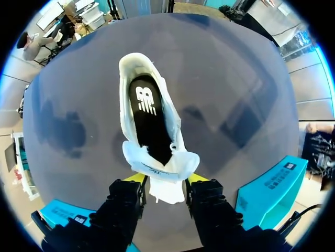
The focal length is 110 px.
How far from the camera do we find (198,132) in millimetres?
246

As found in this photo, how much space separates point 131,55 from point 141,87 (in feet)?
0.250

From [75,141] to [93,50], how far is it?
28.6 centimetres

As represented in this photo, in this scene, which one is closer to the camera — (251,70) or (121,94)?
(121,94)

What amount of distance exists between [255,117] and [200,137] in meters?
0.200

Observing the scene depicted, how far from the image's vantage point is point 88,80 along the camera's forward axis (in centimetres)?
23.1

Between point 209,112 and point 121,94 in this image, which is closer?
point 121,94

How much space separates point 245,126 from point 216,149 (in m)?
0.114

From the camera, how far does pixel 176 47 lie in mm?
240

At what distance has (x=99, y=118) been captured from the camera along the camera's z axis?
0.772ft

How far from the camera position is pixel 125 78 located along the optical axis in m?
0.153

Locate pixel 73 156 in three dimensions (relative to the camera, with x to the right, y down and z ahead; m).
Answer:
(-0.277, 0.081, 0.232)

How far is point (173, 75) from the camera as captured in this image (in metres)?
0.242

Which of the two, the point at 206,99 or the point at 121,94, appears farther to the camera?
the point at 206,99

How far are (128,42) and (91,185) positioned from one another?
42.9 cm

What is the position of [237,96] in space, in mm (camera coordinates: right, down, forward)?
(194, -87, 250)

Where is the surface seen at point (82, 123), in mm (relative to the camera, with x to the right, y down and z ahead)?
(-227, -13, 233)

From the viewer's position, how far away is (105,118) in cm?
23.6

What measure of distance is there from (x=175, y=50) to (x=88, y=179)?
431 millimetres

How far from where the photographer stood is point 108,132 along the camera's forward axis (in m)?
0.237

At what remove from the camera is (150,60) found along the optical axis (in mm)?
238
